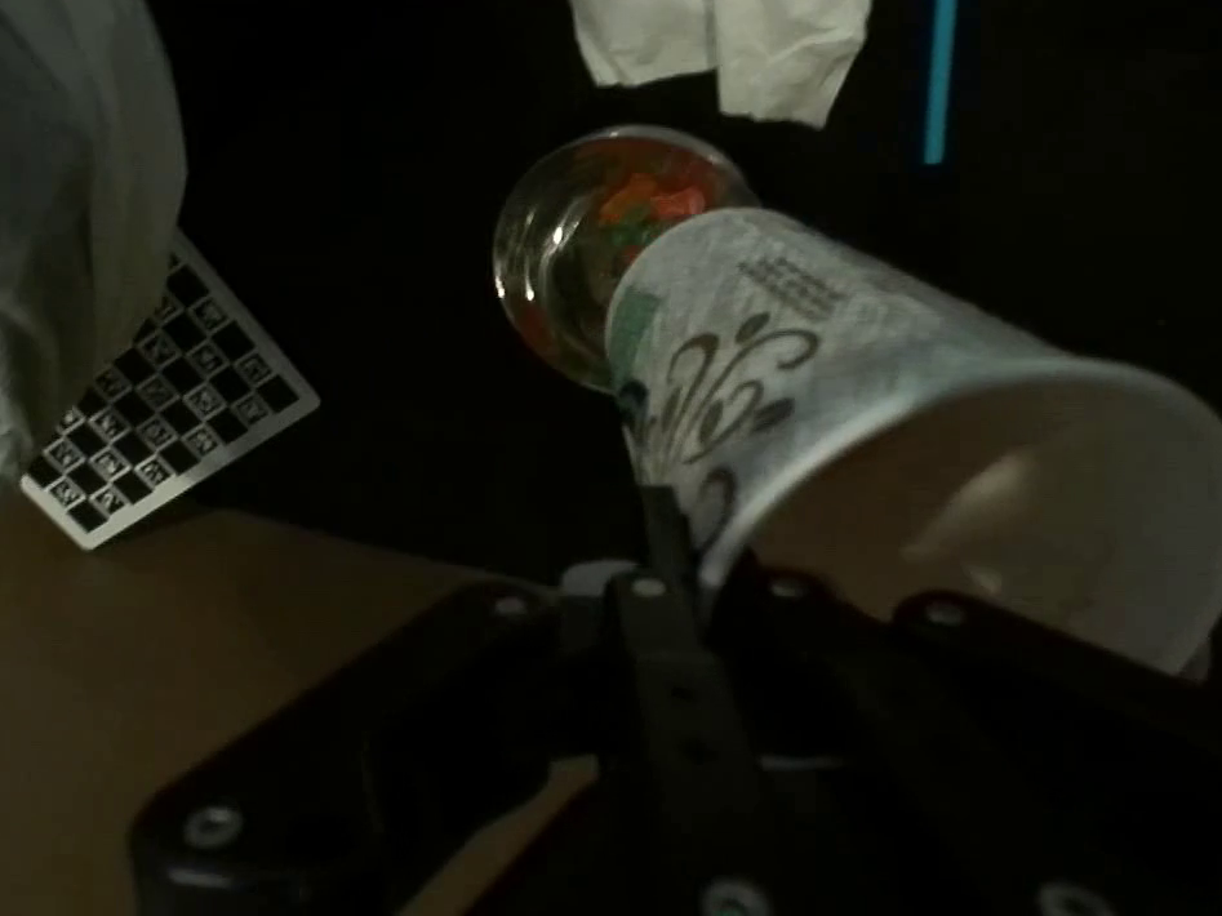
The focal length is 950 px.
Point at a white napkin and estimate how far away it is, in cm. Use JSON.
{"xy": [774, 36], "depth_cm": 36.8}
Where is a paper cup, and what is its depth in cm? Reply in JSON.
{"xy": [964, 468], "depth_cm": 18.0}
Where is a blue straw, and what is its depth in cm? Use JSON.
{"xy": [941, 69], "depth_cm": 37.3}
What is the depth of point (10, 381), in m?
0.232
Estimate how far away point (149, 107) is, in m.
0.251
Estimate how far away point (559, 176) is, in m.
0.385
